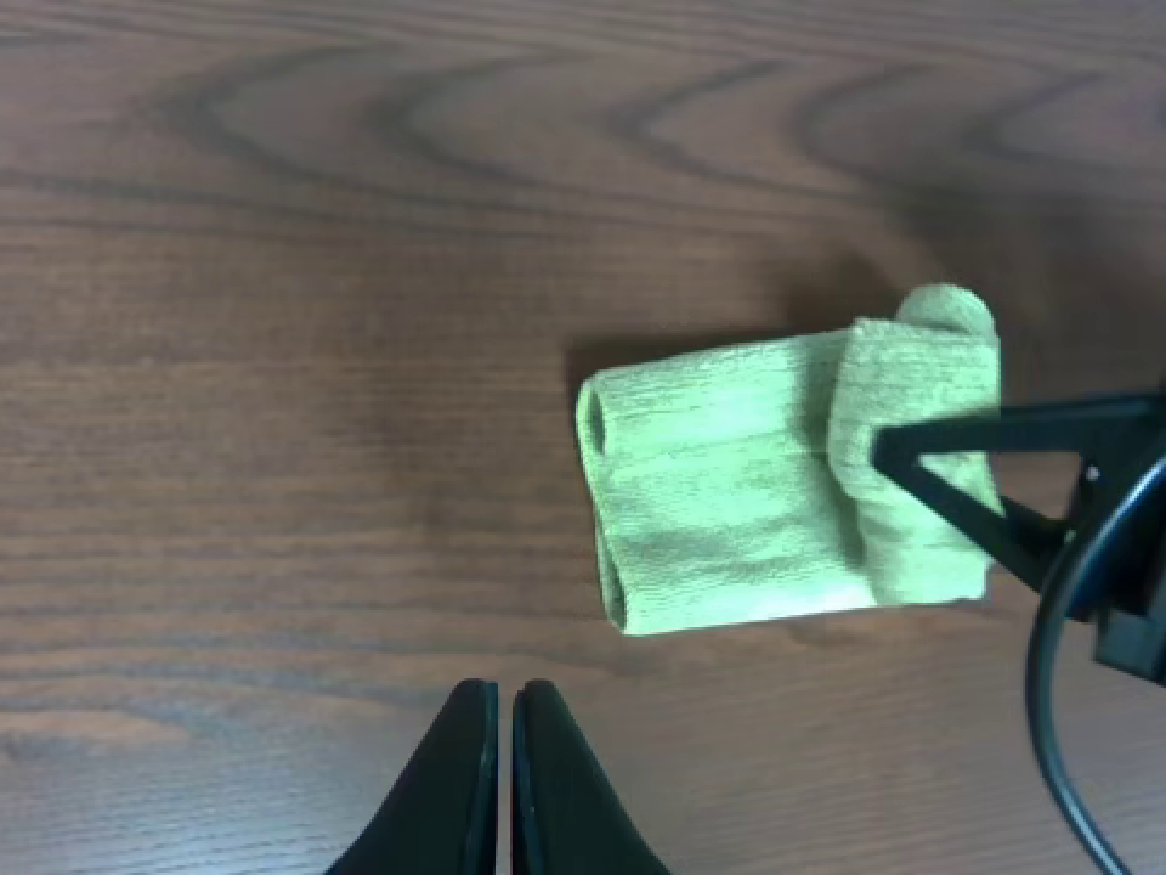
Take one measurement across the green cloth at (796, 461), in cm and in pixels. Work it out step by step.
True size ≈ 10.9 cm
Endpoints: (782, 341), (815, 611)
Size in pixels = √((815 − 782)² + (611 − 341)²) = 272 px
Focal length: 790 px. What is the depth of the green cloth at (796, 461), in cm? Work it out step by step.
Distance = focal length × true size / size in pixels = 790 × 10.9 / 272 = 31.7 cm
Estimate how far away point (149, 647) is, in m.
0.28
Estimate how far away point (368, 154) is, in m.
0.34
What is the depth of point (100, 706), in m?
0.28
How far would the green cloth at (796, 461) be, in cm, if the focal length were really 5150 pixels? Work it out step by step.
Distance = focal length × true size / size in pixels = 5150 × 10.9 / 272 = 206.4 cm
